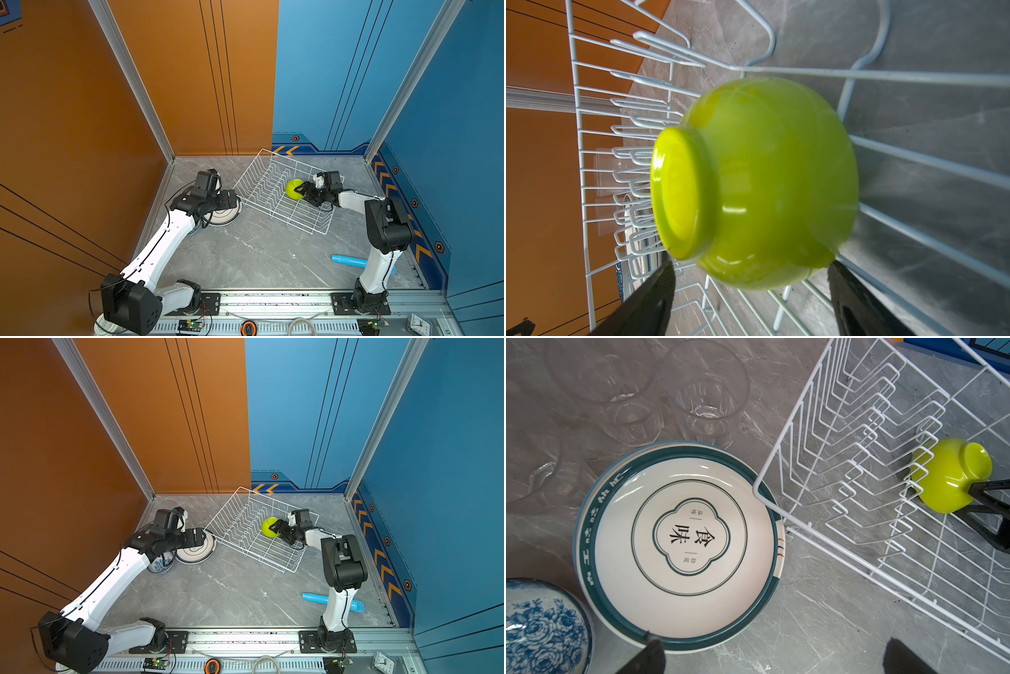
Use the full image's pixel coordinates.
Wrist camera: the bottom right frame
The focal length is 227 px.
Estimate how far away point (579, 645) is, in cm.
22.0
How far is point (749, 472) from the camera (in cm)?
26.2
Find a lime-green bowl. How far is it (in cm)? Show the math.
Position in the image: (947, 475)
Edge pixels: (937, 443), (968, 504)
Size in pixels = √((968 - 937)² + (504 - 443)²) = 68 px
Real size ≈ 9.3 cm
Depth = focal length · real size / size in pixels = 227 · 9.3 / 68 = 31.0 cm
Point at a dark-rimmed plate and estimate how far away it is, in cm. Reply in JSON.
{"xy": [677, 549], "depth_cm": 24.0}
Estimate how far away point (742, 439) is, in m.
0.320
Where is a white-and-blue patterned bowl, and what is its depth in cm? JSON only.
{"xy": [520, 647], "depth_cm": 21.2}
